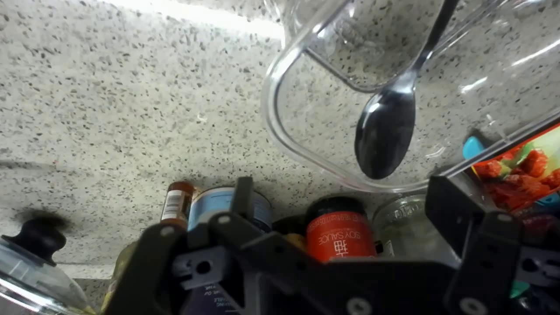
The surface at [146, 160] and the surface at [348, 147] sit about 7.1 inches from each other.
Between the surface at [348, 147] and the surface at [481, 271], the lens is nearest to the surface at [481, 271].
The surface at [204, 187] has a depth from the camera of 12.5 inches.
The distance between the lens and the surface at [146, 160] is 11.2 inches.
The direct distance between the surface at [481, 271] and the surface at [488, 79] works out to 8.2 inches.
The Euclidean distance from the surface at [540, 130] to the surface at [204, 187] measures 11.8 inches.
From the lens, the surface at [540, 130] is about 10.5 inches away.
